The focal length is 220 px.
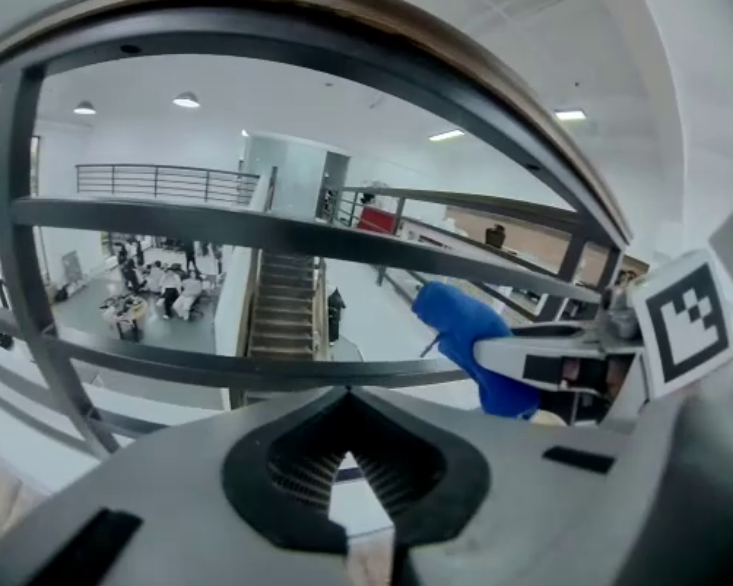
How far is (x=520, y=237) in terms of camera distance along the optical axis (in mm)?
4249

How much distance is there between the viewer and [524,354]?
0.160 metres

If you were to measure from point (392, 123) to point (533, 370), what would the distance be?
6784 millimetres

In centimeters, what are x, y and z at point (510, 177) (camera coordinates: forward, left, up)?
(431.8, -343.0, 262.6)

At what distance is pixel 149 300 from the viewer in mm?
4272

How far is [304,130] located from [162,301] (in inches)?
220.31

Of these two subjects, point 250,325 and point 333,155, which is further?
point 333,155

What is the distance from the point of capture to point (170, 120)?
10.933 feet

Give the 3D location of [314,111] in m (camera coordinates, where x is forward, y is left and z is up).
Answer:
(4.372, 1.225, 4.532)

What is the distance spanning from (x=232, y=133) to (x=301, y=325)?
5122 millimetres

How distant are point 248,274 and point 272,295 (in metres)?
0.766

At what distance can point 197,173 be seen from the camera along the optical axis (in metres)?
4.270

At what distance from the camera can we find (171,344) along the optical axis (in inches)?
145.91

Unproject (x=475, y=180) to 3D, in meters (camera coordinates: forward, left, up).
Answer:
(5.269, -3.009, 2.994)

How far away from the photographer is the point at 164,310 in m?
4.301

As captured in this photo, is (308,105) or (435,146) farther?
(435,146)

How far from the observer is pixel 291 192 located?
666.0cm

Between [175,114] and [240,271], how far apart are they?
16.622 ft

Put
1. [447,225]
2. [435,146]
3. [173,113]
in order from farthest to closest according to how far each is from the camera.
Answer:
1. [435,146]
2. [173,113]
3. [447,225]

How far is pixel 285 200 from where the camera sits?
671.2 cm

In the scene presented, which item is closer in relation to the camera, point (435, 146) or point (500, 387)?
point (500, 387)

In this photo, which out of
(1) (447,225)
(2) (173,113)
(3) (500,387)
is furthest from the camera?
(2) (173,113)

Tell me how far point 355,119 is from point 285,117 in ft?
5.955
